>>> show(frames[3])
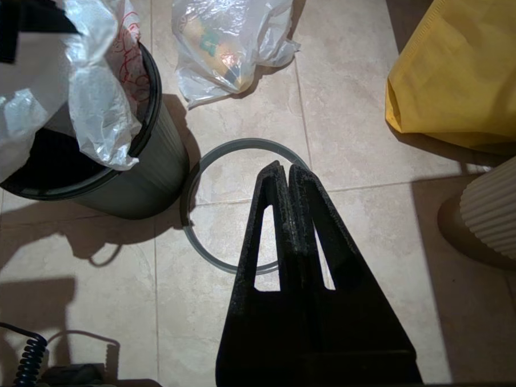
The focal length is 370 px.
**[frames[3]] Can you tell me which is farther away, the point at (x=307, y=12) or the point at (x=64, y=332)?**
point at (x=307, y=12)

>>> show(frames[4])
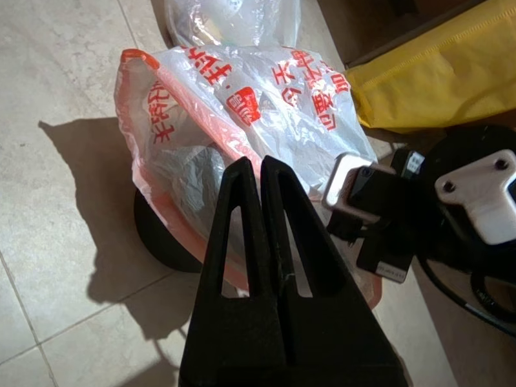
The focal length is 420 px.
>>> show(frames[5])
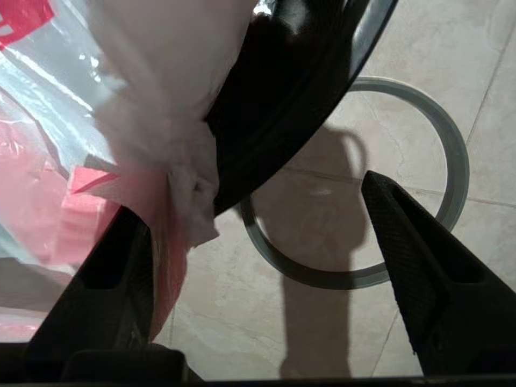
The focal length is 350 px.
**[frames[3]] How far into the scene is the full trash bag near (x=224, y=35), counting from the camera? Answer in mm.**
696

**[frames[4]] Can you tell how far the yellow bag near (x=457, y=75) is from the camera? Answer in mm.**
848

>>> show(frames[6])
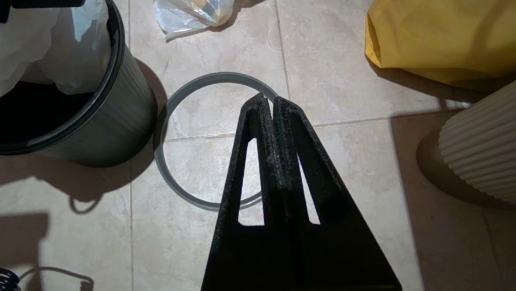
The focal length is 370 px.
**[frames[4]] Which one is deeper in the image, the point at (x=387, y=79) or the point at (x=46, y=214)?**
point at (x=387, y=79)

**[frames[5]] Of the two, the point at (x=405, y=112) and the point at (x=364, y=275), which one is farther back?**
point at (x=364, y=275)

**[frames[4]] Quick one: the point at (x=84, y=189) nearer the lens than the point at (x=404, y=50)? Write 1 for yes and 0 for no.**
1

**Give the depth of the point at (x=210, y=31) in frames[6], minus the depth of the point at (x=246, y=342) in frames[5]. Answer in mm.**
230

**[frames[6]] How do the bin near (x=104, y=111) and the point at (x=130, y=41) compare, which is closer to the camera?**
bin near (x=104, y=111)

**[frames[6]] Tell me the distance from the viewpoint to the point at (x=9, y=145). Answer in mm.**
426

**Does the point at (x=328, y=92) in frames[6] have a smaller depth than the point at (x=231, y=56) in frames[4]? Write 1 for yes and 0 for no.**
0

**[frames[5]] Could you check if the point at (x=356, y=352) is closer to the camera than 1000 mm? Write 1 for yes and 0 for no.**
1

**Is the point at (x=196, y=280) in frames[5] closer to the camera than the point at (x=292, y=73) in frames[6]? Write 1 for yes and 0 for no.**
1

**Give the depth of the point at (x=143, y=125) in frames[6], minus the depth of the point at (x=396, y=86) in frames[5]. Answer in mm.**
261

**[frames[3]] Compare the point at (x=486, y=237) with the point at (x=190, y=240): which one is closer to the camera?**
point at (x=486, y=237)

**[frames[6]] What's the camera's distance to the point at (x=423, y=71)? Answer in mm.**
641

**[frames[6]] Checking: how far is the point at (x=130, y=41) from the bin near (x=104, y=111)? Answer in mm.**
302

